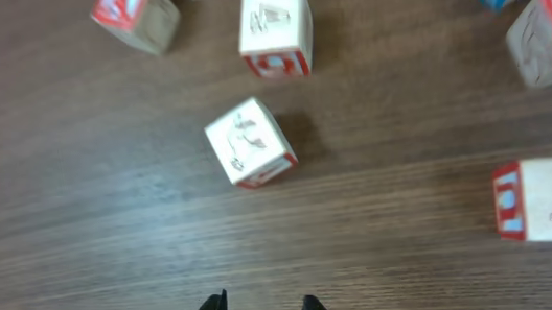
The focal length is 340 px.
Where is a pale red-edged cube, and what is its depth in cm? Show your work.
Pixel: (546, 188)
Endpoints: (547, 159), (547, 240)
Span in the image = 240 - 159 = 81 px
Real span ≈ 2.9 cm
Depth = focal length × real span / span in the image = 340 × 2.9 / 81 = 12.2 cm
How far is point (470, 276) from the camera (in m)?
0.15
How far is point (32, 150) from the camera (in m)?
0.24
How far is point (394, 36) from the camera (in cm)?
17.0
